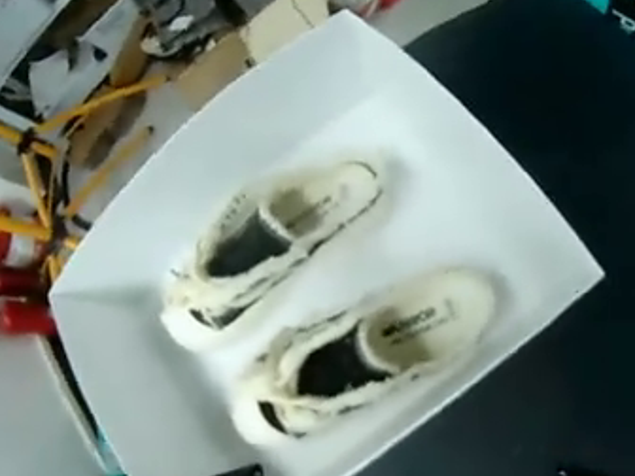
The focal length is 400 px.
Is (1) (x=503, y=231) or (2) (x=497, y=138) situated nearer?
(1) (x=503, y=231)

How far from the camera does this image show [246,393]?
331mm

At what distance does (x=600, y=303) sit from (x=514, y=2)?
0.405 metres

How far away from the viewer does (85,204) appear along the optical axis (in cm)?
165.5

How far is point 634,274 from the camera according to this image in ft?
1.001

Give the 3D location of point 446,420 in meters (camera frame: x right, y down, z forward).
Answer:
(0.118, 0.168, 0.329)

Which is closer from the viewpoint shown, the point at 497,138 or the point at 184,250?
the point at 497,138

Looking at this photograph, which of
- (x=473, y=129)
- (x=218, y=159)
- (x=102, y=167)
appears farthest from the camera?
(x=102, y=167)

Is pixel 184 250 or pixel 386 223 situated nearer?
pixel 386 223

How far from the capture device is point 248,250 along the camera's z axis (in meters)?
0.355

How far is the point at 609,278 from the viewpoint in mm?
313

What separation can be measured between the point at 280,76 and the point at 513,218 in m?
0.229

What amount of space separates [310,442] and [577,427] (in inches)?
10.52

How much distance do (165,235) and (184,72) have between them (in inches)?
53.67

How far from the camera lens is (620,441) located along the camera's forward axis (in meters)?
0.267

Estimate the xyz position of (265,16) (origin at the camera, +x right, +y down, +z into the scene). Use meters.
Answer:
(-0.228, -0.811, 1.287)

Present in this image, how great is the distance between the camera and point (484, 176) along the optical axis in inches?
11.54

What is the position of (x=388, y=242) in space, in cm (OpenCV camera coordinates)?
(6.8, 0.4, 38.4)

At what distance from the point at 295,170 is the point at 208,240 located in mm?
104

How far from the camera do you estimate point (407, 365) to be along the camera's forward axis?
0.325 meters

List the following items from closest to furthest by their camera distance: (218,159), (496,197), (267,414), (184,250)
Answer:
(496,197), (267,414), (218,159), (184,250)

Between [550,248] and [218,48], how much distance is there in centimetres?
156.3

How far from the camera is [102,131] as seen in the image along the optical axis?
1.607 m
